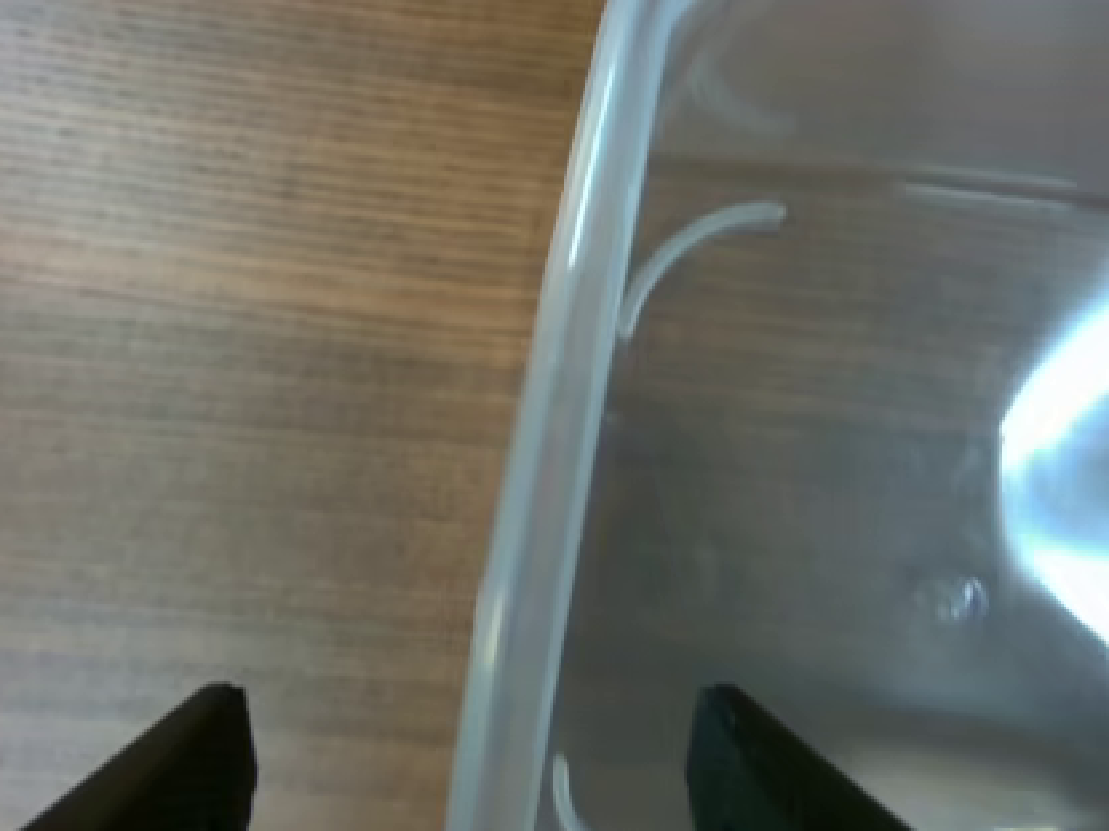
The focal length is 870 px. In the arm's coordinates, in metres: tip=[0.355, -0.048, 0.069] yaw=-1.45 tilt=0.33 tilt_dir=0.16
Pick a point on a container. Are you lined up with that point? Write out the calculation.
Container: at (920, 484)
Spot straight below the gripper: (481, 535)
Error right in the image ≈ 0.088 m
Error up in the image ≈ 0.011 m
Image right, in the arm's axes = (cos(yaw), sin(yaw)) = (cos(-1.45), sin(-1.45)) = (0.121, -0.993)
Image up, in the arm's axes = (-sin(yaw), cos(yaw)) = (0.993, 0.121)
Move = error right × image right + error up × image up = 0.088 × (0.121, -0.993) + 0.011 × (0.993, 0.121) = (0.022, -0.086) m
New position = tip + move = (0.355, -0.048) + (0.022, -0.086) = (0.377, -0.134) m
Length of the move = √(0.022² + (-0.086)²) = 0.089 m
Lined up (within 0.02 m)? 0.089 ≥ 0.02, so no
